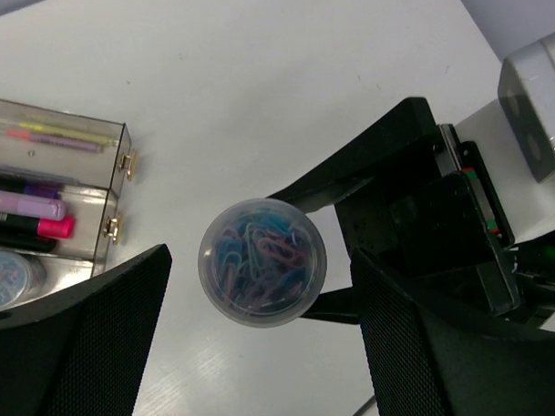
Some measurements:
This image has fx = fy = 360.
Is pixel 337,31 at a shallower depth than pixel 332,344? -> No.
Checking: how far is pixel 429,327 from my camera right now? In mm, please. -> About 75 millimetres.
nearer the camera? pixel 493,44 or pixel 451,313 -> Pixel 451,313.
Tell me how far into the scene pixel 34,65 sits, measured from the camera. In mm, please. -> About 443 millimetres.
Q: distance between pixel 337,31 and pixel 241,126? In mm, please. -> About 238 millimetres.
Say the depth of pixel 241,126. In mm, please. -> About 508 millimetres.
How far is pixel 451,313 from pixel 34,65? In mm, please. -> About 542 millimetres.
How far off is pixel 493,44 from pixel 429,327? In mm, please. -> About 814 millimetres.
